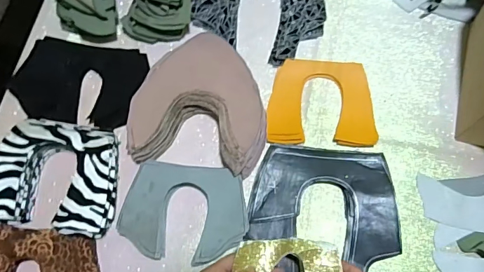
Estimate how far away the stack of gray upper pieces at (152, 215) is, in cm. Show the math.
Edge pixels: (116, 222), (247, 221)
Real size ≈ 16.7 cm
Size in pixels = sqrt((247 - 116)^2 + (222 - 221)^2) = 131 px
Focal length ≈ 400 px
Depth = focal length * real size / size in pixels = 400 * 16.7 / 131 = 51.0 cm
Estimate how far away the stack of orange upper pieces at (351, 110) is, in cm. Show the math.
Edge pixels: (266, 108), (373, 108)
Real size ≈ 15.1 cm
Size in pixels = 373 - 266 = 107 px
Depth = focal length * real size / size in pixels = 400 * 15.1 / 107 = 56.4 cm
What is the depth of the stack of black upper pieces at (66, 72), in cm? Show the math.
Edge pixels: (15, 72), (137, 91)
Real size ≈ 17.2 cm
Size in pixels = sqrt((137 - 15)^2 + (91 - 72)^2) = 123 px
Depth = focal length * real size / size in pixels = 400 * 17.2 / 123 = 55.9 cm
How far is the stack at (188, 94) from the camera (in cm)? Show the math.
Edge pixels: (224, 40), (224, 167)
Real size ≈ 17.2 cm
Size in pixels = 167 - 40 = 127 px
Depth = focal length * real size / size in pixels = 400 * 17.2 / 127 = 54.2 cm
